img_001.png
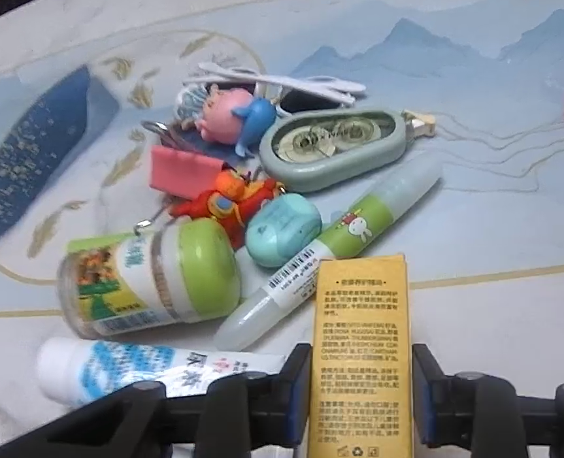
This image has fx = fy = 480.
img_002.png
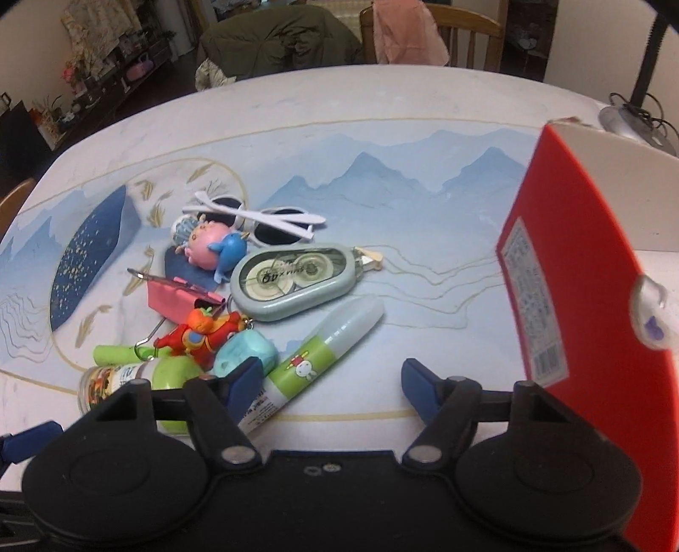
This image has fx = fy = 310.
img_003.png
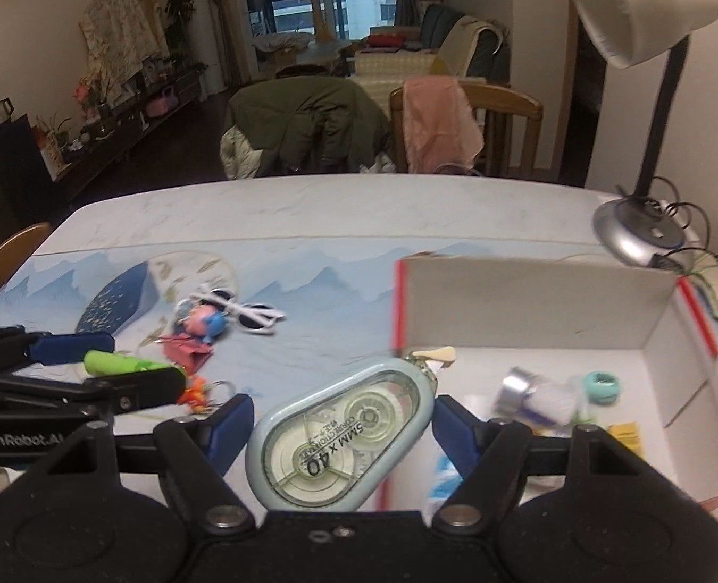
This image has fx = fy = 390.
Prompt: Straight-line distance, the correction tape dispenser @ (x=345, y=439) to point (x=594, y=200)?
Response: I'd say 645 mm.

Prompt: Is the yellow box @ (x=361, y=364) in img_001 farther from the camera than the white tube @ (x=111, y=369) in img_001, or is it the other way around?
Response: The white tube is farther.

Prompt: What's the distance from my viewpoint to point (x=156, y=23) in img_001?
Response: About 425 mm from the camera.

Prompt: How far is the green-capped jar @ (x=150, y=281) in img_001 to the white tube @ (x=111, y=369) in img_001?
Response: About 43 mm.

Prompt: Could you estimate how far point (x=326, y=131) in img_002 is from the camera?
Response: Somewhere near 302 mm.

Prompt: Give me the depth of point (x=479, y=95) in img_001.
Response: 281 mm, roughly.

